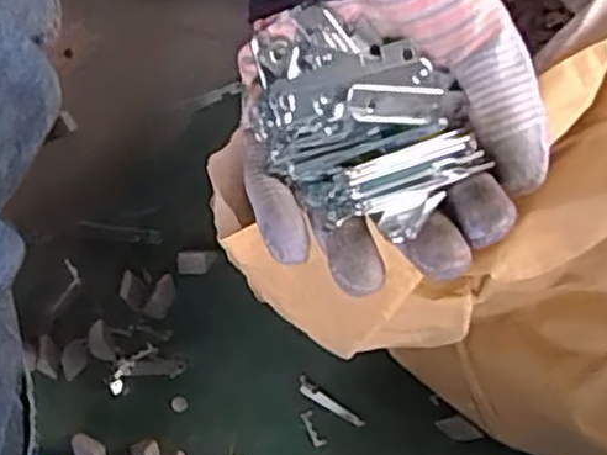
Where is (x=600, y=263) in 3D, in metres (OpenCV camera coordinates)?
(0.154, 0.021, 0.455)

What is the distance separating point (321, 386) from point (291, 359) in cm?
2.9

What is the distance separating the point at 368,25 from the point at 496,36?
0.042m

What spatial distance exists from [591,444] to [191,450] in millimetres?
256

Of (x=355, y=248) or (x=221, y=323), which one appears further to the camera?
(x=221, y=323)

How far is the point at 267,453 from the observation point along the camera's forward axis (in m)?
0.543

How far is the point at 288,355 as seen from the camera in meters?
0.575

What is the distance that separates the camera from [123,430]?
1.766 ft

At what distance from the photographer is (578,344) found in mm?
519

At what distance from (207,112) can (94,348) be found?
231 mm

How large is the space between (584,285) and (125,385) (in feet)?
0.987

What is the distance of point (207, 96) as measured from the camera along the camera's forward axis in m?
0.690

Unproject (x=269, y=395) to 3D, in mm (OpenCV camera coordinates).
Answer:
(-25, 119, 561)

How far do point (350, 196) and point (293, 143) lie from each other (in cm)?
2.6

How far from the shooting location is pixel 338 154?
27.9 centimetres

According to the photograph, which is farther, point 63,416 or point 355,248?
point 63,416

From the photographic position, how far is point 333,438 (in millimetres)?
550

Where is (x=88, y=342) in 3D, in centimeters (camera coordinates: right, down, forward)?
(-15.6, 8.3, 55.9)

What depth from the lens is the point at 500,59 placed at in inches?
11.28

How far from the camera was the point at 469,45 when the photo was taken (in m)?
0.288
